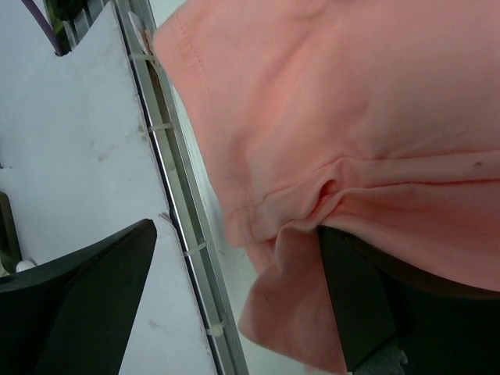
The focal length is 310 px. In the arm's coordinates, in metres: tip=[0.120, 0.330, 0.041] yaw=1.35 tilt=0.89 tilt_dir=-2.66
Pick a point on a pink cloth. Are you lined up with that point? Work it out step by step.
Pink cloth: at (346, 115)
Spot straight below the gripper: (259, 217)
Error right in the image ≈ 0.039 m
Error up in the image ≈ 0.053 m
Image right, in the arm's axes = (cos(yaw), sin(yaw)) = (cos(1.35), sin(1.35)) = (0.219, 0.976)
Image up, in the arm's axes = (-sin(yaw), cos(yaw)) = (-0.976, 0.219)
Move = error right × image right + error up × image up = 0.039 × (0.219, 0.976) + 0.053 × (-0.976, 0.219) = (-0.043, 0.050) m
Target = tip + move = (0.120, 0.330) + (-0.043, 0.050) = (0.077, 0.380) m
Length of the move = √((-0.043)² + 0.050²) = 0.066 m
Lined up (within 0.02 m)? 0.066 ≥ 0.02, so no
